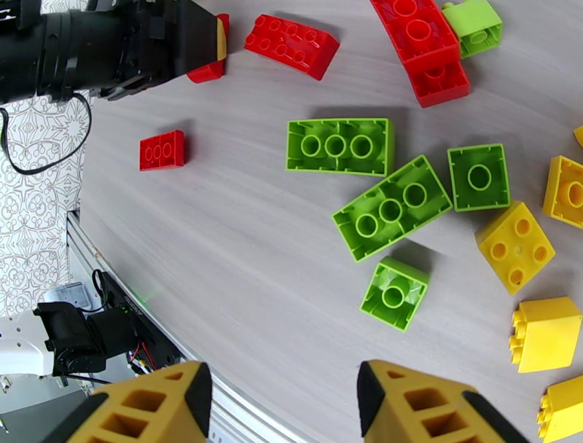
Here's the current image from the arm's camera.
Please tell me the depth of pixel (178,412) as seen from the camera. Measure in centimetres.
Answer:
Approximately 6.1 cm.
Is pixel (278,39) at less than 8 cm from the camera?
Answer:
No.
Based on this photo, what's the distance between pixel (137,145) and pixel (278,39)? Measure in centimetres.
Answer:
Approximately 21.7 cm.
